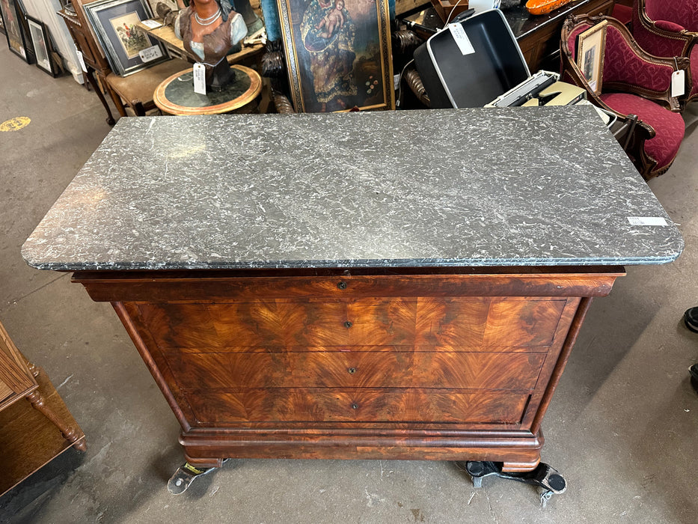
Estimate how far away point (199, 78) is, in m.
2.303
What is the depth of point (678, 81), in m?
2.609
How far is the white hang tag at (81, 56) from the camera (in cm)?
327.9
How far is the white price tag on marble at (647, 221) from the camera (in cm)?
105.0
